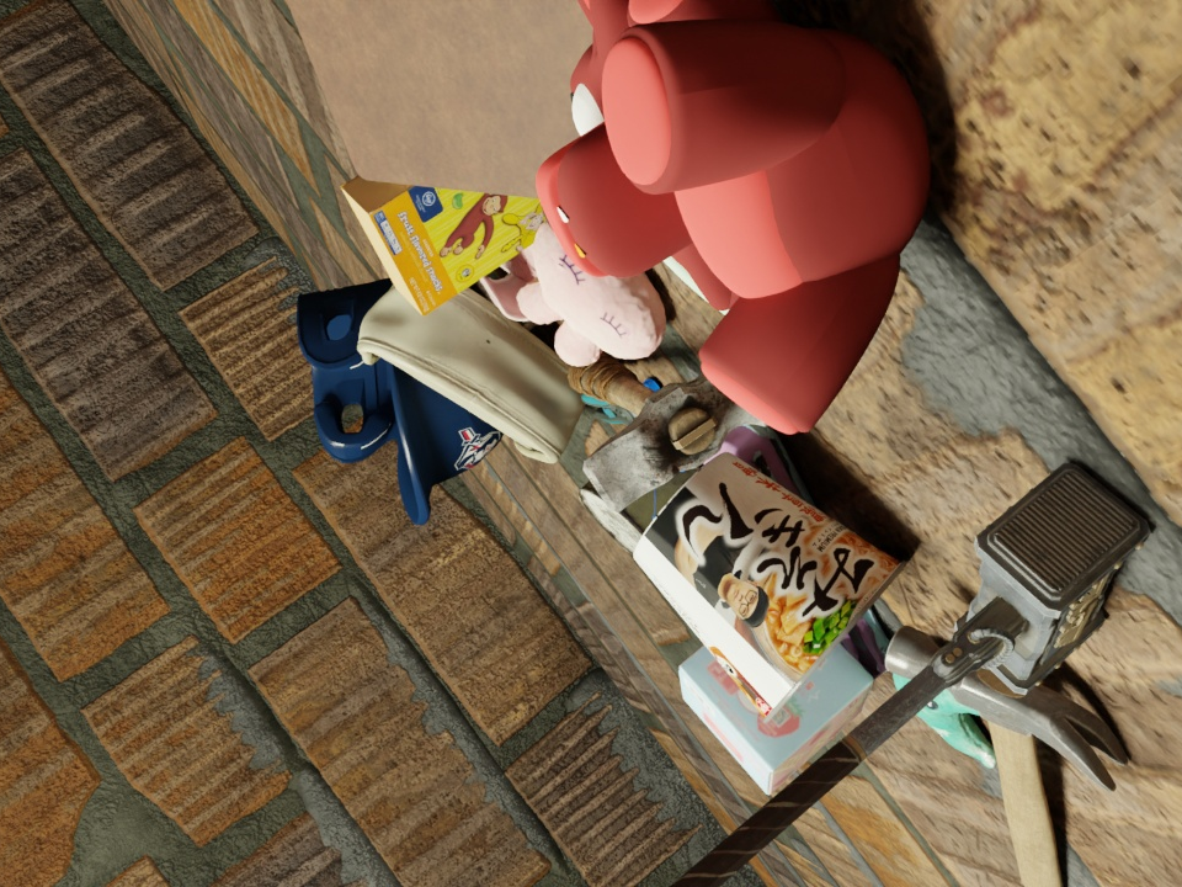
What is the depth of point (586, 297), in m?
0.713
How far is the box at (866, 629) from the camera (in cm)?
76.3
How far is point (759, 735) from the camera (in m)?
0.733
